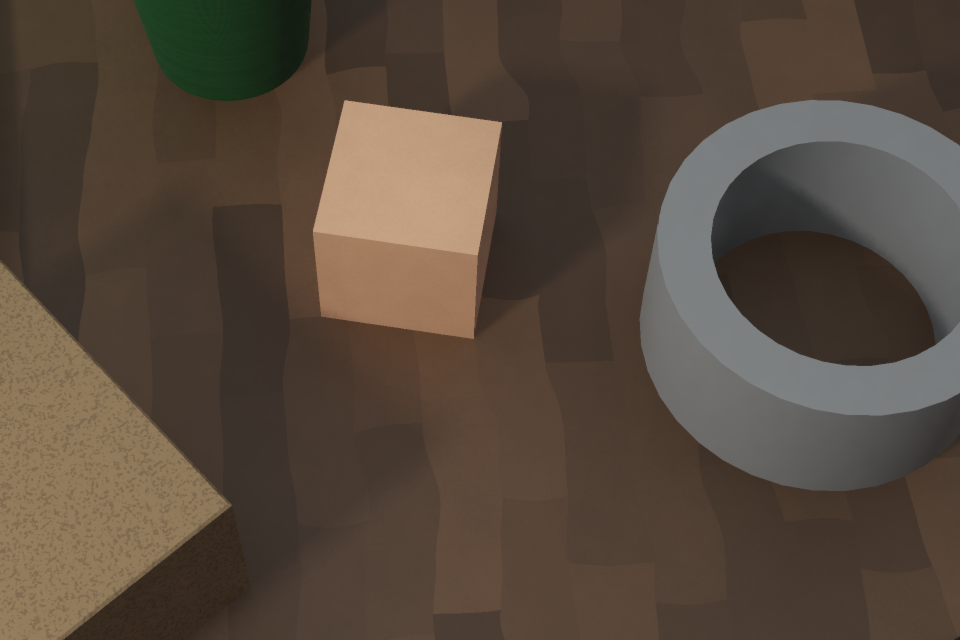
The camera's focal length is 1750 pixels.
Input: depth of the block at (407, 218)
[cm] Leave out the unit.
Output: 50.0
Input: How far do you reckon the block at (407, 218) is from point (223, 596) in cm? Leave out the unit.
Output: 11.8
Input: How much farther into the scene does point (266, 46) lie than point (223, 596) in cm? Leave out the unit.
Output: 7.5
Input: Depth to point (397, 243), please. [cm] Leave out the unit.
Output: 49.6
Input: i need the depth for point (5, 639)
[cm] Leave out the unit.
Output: 42.5
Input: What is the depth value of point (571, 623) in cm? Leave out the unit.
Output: 49.0
